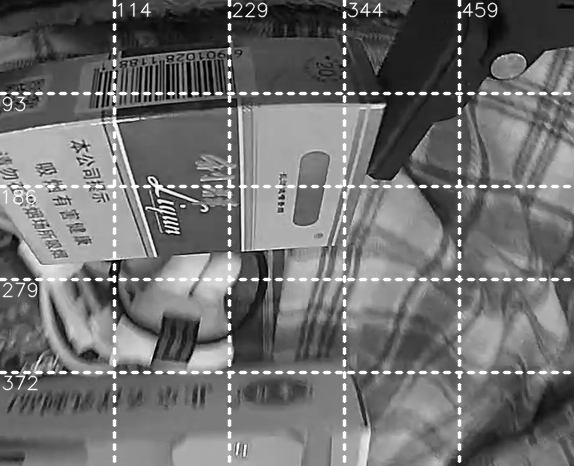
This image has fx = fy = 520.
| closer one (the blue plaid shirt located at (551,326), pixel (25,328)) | pixel (25,328) |
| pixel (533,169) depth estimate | 18.6cm |
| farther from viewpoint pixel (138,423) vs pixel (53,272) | pixel (138,423) |
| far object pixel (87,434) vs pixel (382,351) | pixel (382,351) |
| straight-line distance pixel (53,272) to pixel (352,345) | 13.0cm |
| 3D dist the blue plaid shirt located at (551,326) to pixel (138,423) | 18.4cm |
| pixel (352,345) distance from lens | 22.4cm |
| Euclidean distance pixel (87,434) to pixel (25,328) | 5.1cm |
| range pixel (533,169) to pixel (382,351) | 10.5cm |
